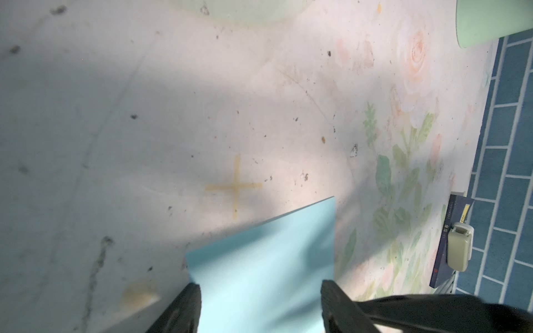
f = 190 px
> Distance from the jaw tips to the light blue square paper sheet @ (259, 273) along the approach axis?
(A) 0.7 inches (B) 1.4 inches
(A) 0.7 inches
